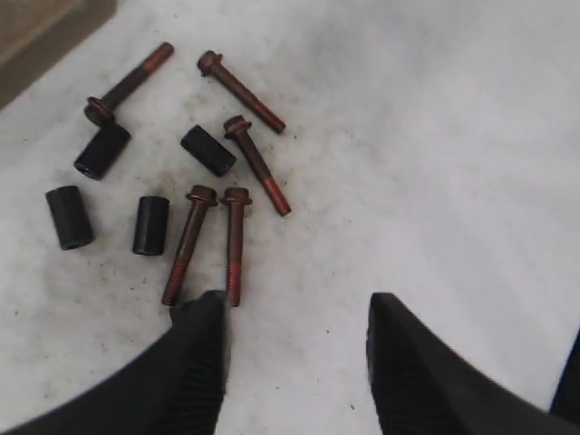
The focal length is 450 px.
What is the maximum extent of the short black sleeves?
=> ~1.4 in
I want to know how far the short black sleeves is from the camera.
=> ~10.4 in
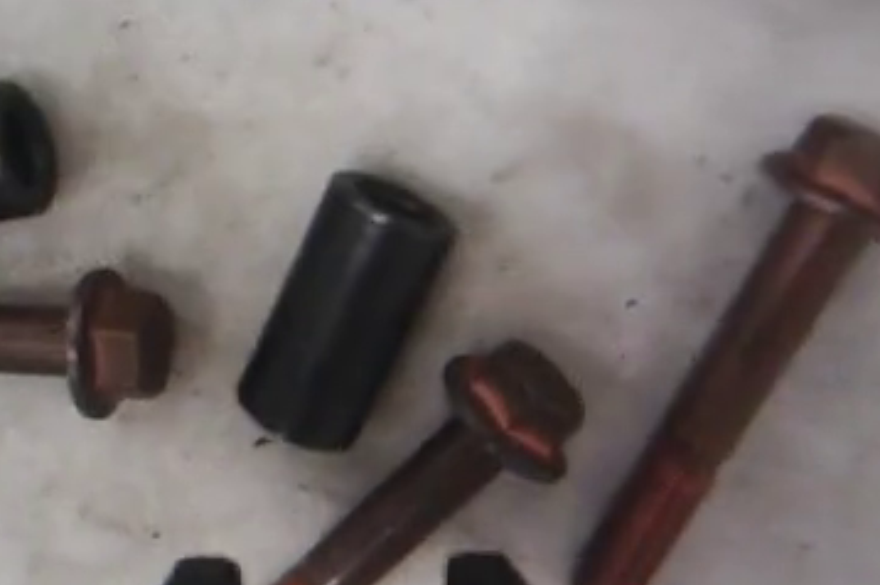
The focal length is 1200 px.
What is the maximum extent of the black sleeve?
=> ~1.4 in
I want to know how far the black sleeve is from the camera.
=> ~5.9 in
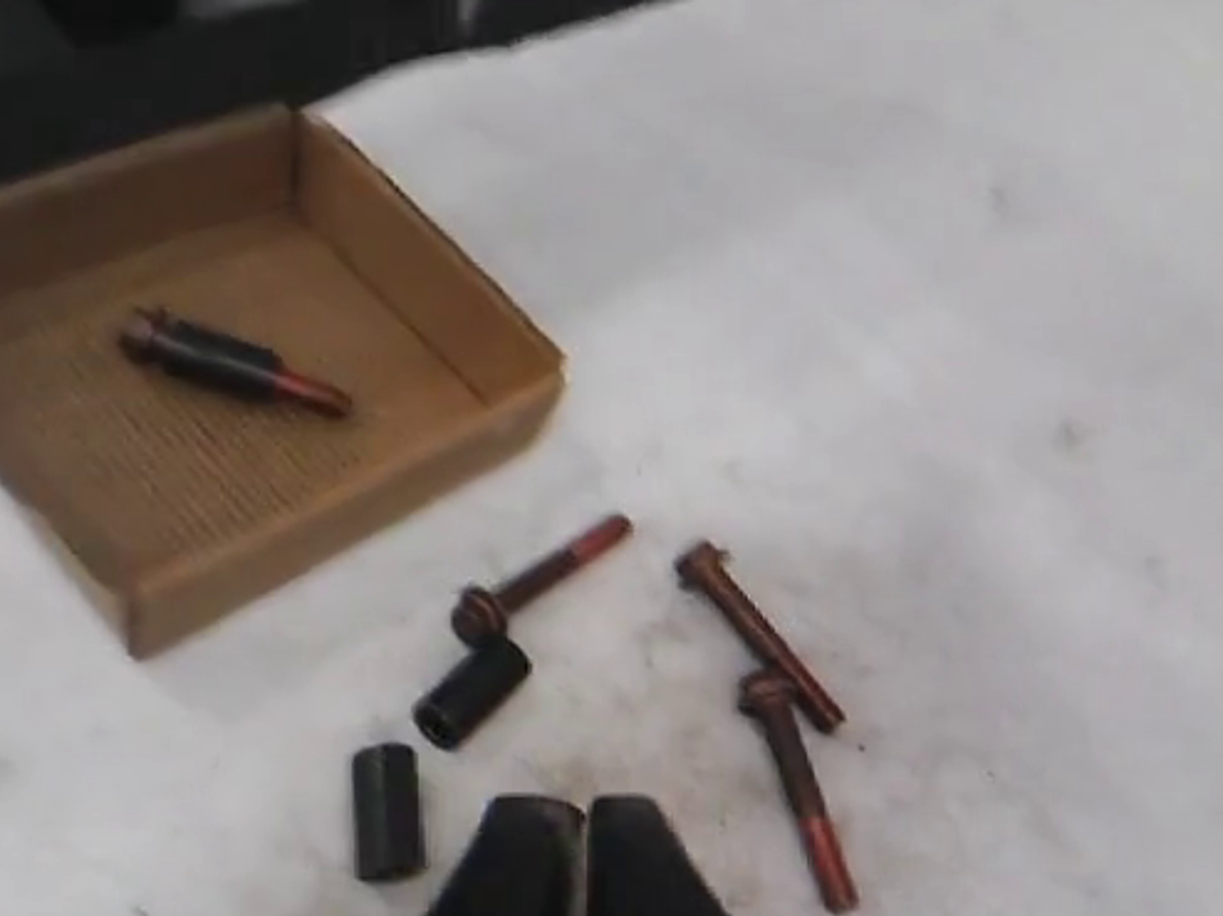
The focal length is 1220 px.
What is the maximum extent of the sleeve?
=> ~1.4 in
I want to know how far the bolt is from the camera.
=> ~14.1 in
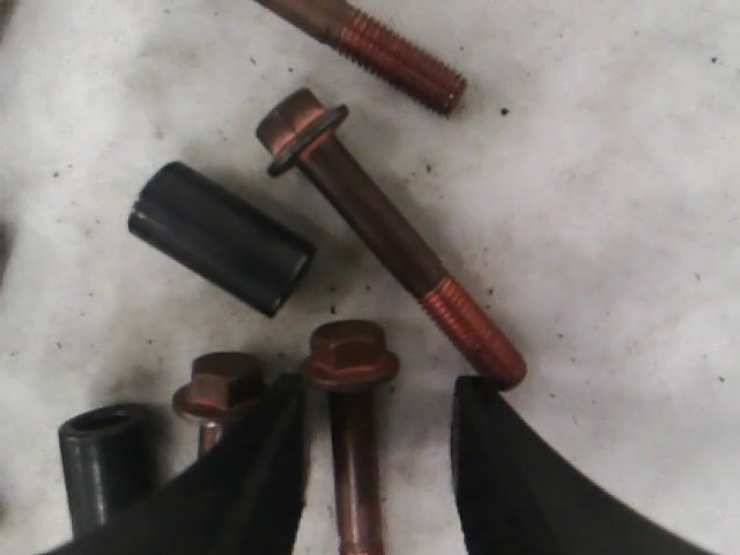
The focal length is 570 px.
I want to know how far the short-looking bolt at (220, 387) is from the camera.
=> ~4.5 in
